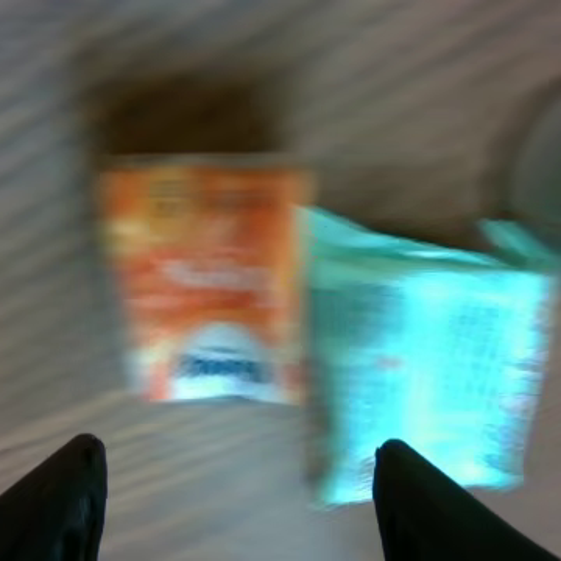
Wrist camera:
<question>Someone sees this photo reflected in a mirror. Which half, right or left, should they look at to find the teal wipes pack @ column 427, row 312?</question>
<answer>Left</answer>
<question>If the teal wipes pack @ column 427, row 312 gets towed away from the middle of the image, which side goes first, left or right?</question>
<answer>Right</answer>
